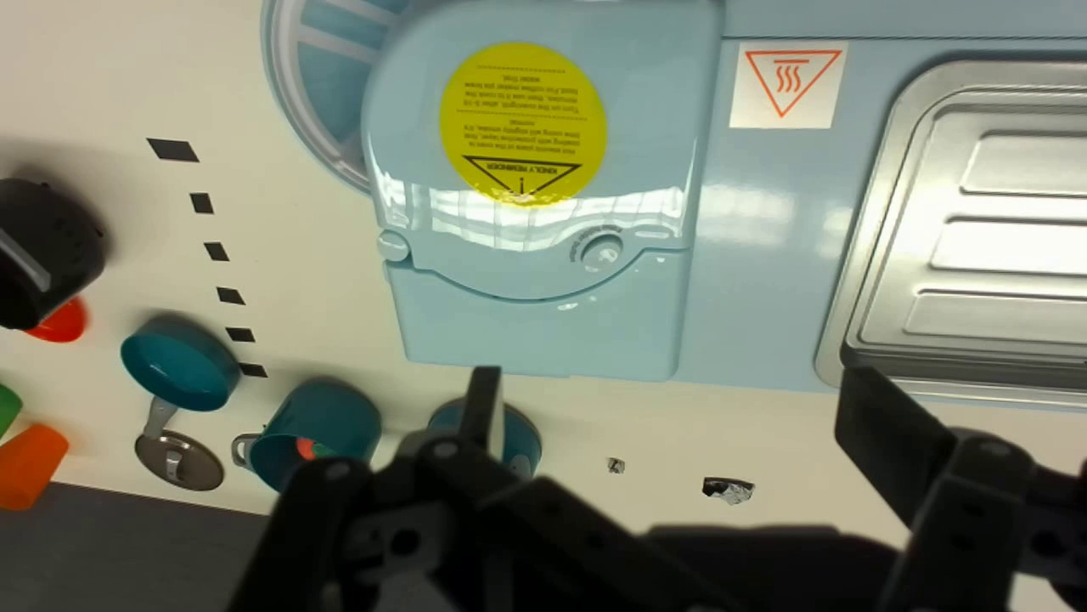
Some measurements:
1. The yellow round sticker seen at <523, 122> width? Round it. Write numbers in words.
Six centimetres.
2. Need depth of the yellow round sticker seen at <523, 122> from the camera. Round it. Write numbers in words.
Twenty-four centimetres.
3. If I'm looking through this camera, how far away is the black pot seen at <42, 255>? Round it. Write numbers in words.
Fifty-one centimetres.
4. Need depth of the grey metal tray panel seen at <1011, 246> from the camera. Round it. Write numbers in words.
Twenty-five centimetres.
